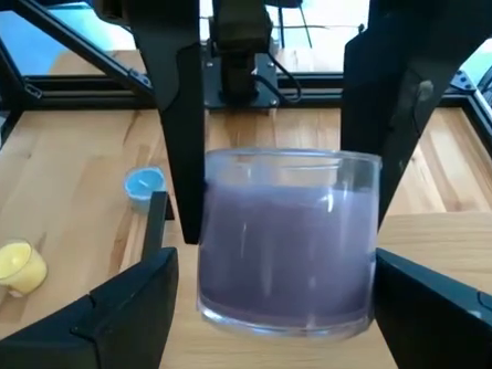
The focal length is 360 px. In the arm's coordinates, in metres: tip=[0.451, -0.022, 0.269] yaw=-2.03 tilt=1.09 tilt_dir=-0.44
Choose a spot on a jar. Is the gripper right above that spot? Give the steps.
Jar: at (286, 239)
Spot straight below the gripper: (278, 260)
Gap right in the picture: about 0.000 m
Gap up in the picture: about -0.013 m (as if seen from straight overhead; perspective puts the point's pixel above the landing spot)
Picture right, in the arm's axes = (cos(yaw), sin(yaw)) = (cos(-2.03), sin(-2.03)) = (-0.443, -0.896)
Picture up, in the arm's axes = (-sin(yaw), cos(yaw)) = (0.896, -0.443)
Move = gap right * picture right + gap up * picture up = 0.000 * (-0.443, -0.896) + (-0.013) * (0.896, -0.443) = (-0.012, 0.006) m
New position = tip + move = (0.451, -0.022) + (-0.012, 0.006) = (0.439, -0.016) m
Length of the move = sqrt((-0.012)^2 + 0.006^2) = 0.013 m
Lined up (within 0.02 m)? 0.013 < 0.02, so yes
